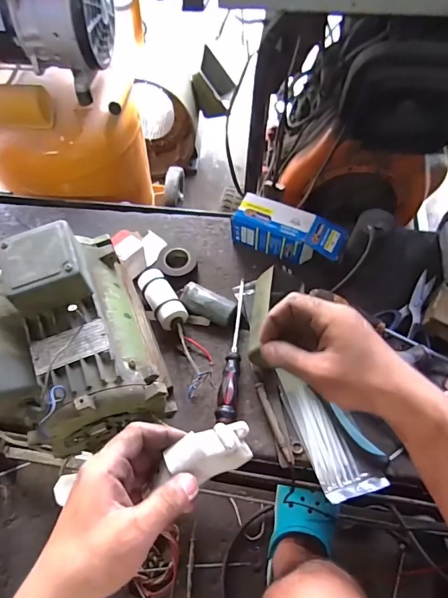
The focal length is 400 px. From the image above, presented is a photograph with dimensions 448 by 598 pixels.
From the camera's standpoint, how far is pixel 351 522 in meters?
0.743

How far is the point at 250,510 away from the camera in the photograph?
2.608 ft

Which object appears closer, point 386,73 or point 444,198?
point 386,73

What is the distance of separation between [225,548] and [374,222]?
0.658 meters

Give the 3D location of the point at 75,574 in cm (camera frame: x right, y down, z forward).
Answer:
(-9.4, 17.4, 22.5)

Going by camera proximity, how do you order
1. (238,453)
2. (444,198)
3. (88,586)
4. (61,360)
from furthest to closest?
1. (444,198)
2. (61,360)
3. (238,453)
4. (88,586)

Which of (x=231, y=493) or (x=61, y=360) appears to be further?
(x=231, y=493)

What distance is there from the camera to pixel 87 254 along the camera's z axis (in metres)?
0.478

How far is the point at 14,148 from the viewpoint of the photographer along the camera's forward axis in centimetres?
76.8

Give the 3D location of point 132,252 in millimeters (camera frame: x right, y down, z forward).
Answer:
(-143, -68, 624)

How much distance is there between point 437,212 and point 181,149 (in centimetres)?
75.6

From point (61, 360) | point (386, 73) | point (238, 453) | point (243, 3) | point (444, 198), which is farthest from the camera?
point (444, 198)

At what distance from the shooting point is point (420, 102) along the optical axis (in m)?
0.694

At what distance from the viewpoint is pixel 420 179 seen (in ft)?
2.864

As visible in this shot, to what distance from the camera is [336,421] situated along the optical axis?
1.736ft

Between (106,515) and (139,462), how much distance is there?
5.7 cm

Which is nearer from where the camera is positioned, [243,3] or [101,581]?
[101,581]

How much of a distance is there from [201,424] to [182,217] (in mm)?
368

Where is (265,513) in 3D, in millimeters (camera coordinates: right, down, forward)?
(83, 440, 780)

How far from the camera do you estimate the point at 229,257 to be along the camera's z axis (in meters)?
0.679

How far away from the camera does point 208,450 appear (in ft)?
0.978

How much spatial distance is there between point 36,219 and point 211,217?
31.5 centimetres

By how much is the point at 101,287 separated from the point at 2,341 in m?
0.124
